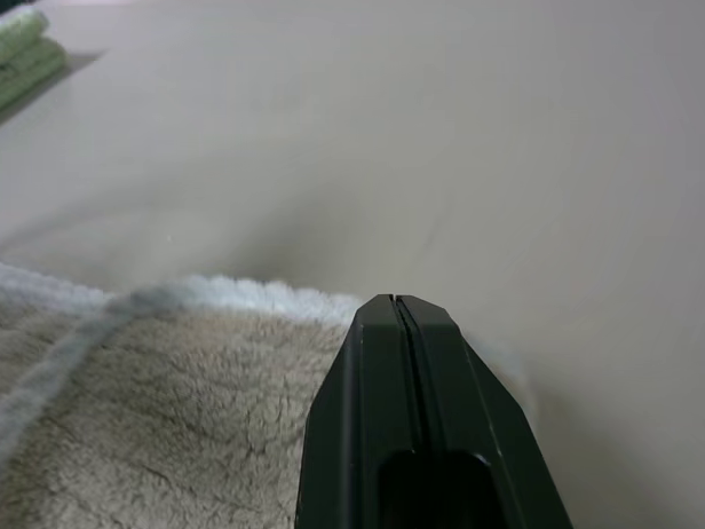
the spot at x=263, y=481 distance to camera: 3.7 inches.
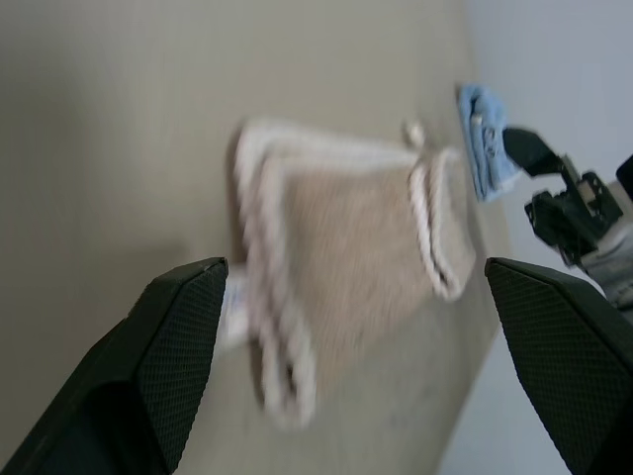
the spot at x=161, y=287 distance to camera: 3.0 inches.
